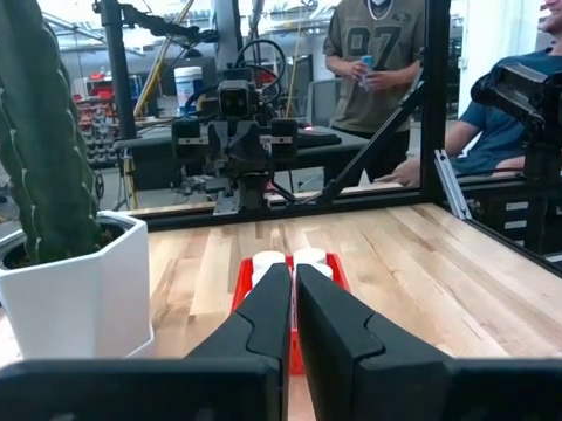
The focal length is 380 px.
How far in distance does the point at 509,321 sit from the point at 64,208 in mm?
385

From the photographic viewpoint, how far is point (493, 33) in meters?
2.450

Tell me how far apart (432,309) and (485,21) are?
2.757 m

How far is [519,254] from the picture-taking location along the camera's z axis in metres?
0.428

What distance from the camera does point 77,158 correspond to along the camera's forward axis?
29.4cm

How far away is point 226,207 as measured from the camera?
0.597 m

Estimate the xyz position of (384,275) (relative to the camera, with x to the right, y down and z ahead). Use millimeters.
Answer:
(109, 69, 408)

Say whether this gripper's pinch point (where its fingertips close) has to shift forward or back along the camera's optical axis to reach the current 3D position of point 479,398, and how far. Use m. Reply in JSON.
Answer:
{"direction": "back", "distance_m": 0.073}

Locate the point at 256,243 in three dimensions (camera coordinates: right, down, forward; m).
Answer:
(-0.033, 0.044, 0.499)

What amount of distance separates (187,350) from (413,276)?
24.0 cm

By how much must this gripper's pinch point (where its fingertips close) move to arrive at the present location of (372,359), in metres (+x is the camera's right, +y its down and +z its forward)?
(0.010, 0.002, -0.052)

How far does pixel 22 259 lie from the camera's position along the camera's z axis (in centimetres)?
32.7

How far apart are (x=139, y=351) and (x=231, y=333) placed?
30.3cm

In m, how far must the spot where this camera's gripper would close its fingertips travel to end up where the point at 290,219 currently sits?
0.454

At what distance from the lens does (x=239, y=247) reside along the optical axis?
49.1cm

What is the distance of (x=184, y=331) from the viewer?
1.131 feet

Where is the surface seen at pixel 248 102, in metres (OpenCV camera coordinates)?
(-0.044, -0.146, 0.510)

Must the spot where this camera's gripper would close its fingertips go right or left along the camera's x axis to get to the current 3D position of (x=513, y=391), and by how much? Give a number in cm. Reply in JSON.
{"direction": "right", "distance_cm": 1.8}

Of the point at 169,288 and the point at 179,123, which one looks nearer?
the point at 169,288

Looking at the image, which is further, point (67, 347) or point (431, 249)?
point (431, 249)

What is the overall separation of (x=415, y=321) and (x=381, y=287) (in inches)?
2.22

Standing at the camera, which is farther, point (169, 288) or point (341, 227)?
point (341, 227)

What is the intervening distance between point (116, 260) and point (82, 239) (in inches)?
1.35

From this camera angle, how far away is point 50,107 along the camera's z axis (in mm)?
270

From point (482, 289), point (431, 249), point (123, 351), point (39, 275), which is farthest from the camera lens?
point (431, 249)

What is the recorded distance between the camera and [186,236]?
53.4cm

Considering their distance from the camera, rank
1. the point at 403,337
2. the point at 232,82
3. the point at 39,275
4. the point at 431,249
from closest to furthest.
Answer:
1. the point at 403,337
2. the point at 39,275
3. the point at 431,249
4. the point at 232,82
